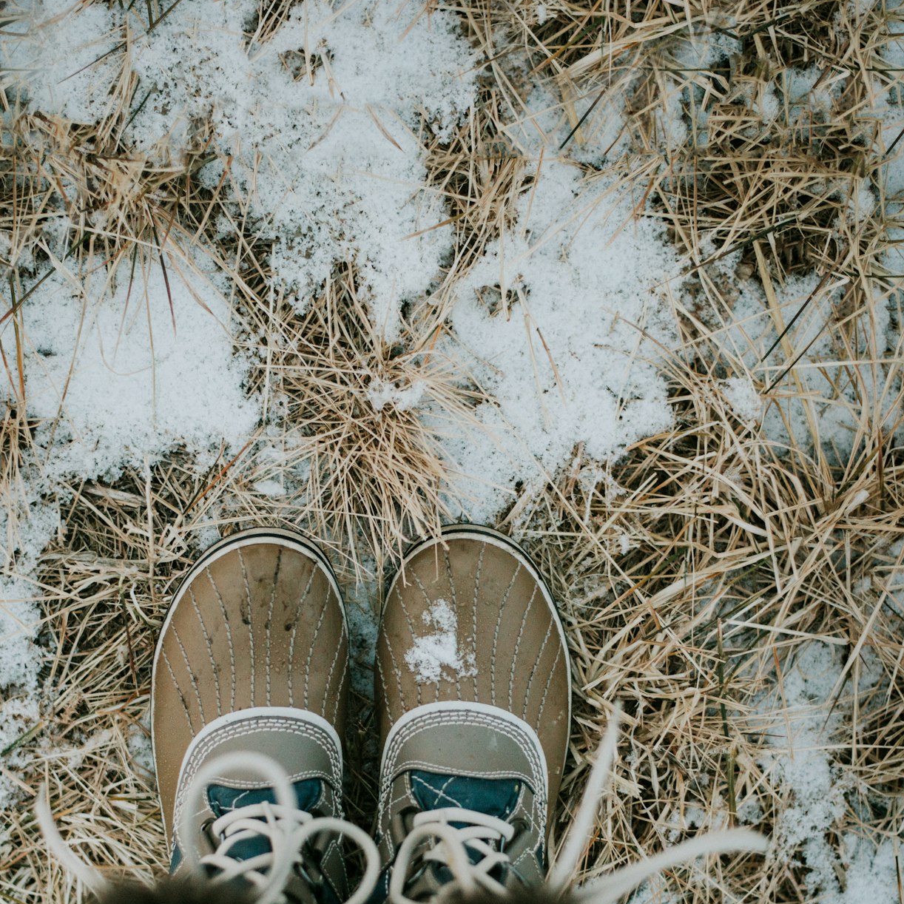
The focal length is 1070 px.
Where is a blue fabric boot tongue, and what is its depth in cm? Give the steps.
Location: (258, 796)
Edges: (217, 816), (321, 791)
Apparent size = √((321 - 217)² + (816 - 791)²) = 107 px
Actual size ≈ 5.7 cm
Distance = focal length · actual size / apparent size = 1070 · 5.7 / 107 = 57.0 cm
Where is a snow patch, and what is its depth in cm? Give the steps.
Location: (439, 648)
Edges: (439, 599), (439, 680)
Apparent size = 680 - 599 = 81 px
Actual size ≈ 4.5 cm
Distance = focal length · actual size / apparent size = 1070 · 4.5 / 81 = 59.4 cm
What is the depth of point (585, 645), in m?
0.597
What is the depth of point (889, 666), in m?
0.575
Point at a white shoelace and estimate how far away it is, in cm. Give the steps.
Location: (569, 851)
Edges: (396, 858), (765, 837)
Apparent size = √((765 - 396)² + (858 - 837)²) = 370 px
Actual size ≈ 17.7 cm
Distance = focal length · actual size / apparent size = 1070 · 17.7 / 370 = 51.2 cm
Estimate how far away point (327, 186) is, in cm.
55.7
